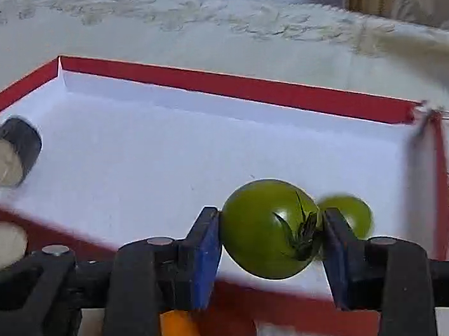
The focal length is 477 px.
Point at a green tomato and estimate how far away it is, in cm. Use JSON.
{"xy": [268, 238], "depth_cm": 12.8}
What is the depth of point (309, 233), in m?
0.130
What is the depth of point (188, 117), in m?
0.361
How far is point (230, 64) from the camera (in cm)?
47.1
